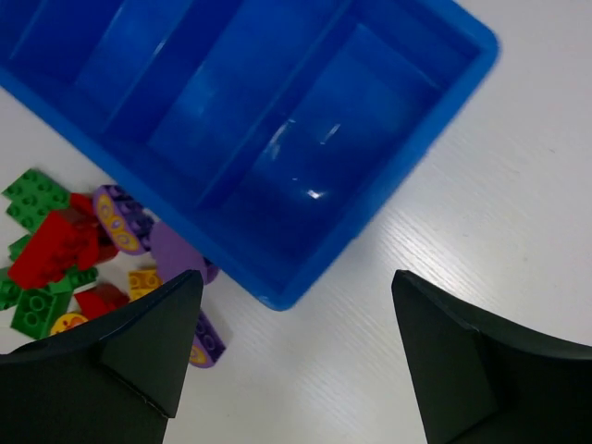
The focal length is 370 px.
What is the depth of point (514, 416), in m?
0.066
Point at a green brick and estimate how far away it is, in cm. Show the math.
Position in the image: (40, 309)
Opposite edges: (17, 304), (57, 317)
Size in the image = √((57 − 17)² + (317 − 304)²) = 42 px
True size ≈ 3.8 cm
Distance = focal length × true size ÷ size in the image = 370 × 3.8 ÷ 42 = 33.5 cm
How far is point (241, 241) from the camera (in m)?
0.265
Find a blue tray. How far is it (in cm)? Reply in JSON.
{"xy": [264, 122], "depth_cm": 24.8}
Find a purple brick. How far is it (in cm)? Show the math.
Position in the image: (126, 224)
Opposite edges: (103, 185), (145, 250)
Size in the image = √((145 − 103)² + (250 − 185)²) = 77 px
True size ≈ 6.1 cm
Distance = focal length × true size ÷ size in the image = 370 × 6.1 ÷ 77 = 29.3 cm
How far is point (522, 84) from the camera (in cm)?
26.8
